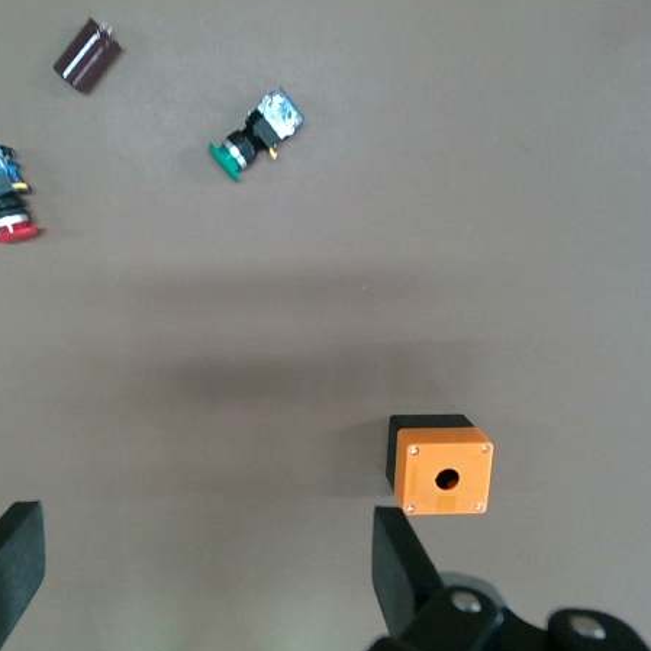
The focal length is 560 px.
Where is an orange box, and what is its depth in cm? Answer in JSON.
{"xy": [441, 463], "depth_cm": 50.1}
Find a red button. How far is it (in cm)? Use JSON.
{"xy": [3, 193], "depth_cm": 47.0}
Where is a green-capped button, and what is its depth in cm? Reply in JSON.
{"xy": [254, 135], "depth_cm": 46.8}
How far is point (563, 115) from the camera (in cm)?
48.8
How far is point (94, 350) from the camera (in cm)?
53.2
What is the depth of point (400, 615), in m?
0.121
